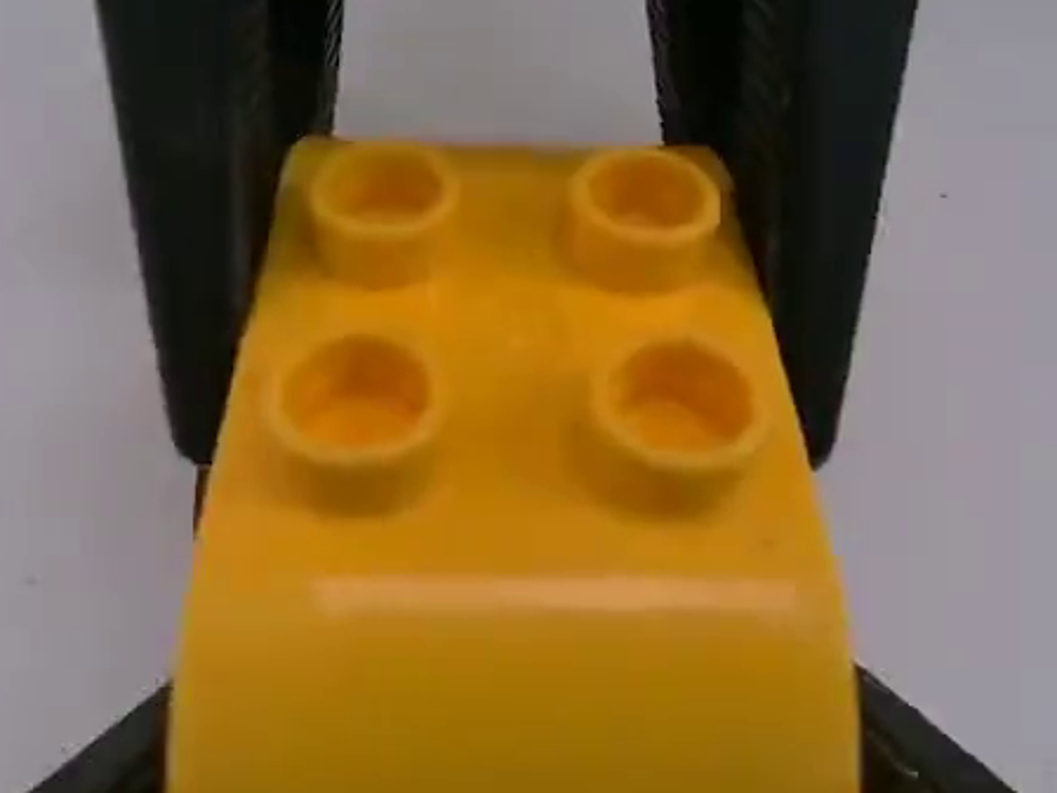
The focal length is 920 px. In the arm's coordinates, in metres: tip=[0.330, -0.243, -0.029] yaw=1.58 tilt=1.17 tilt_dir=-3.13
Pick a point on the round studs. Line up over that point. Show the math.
Round studs: at (676, 401)
Where the gripper would land: (519, 709)
Offset right in the image ~ 0.010 m
Offset up in the image ~ 0.001 m
Image right, in the arm's axes = (cos(yaw), sin(yaw)) = (cos(1.58), sin(1.58)) = (-0.009, 1.000)
Image up, in the arm's axes = (-sin(yaw), cos(yaw)) = (-1.000, -0.009)
Move = offset right * image right + offset up * image up = 0.010 * (-0.009, 1.000) + 0.001 * (-1.000, -0.009) = (-0.001, 0.010) m
Goal = tip + move = (0.330, -0.243) + (-0.001, 0.010) = (0.329, -0.233) m
Distance to move = sqrt((-0.001)**2 + 0.010**2) = 0.010 m
Already lined up (within 0.02 m)? 0.010 < 0.02, so yes
